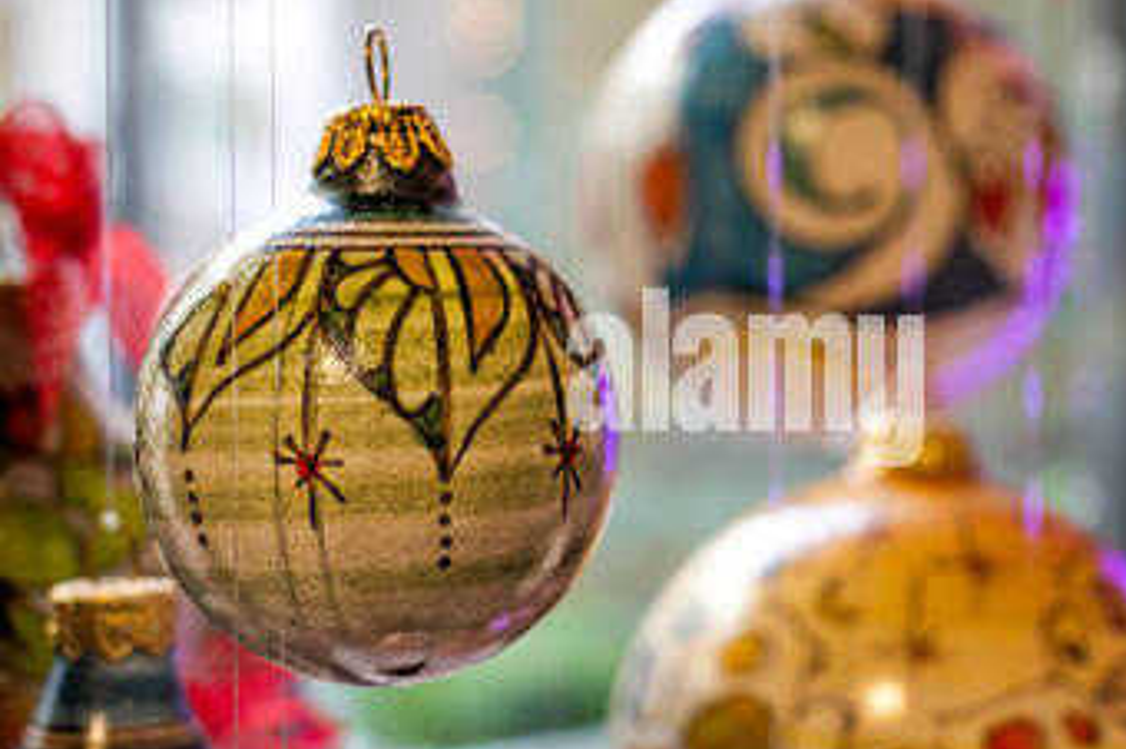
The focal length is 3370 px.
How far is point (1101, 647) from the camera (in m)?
0.726
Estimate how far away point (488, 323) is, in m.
0.570
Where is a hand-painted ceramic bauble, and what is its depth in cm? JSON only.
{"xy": [375, 422], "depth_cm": 56.1}
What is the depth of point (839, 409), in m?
0.835
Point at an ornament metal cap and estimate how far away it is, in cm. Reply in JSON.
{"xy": [382, 144], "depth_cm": 58.4}
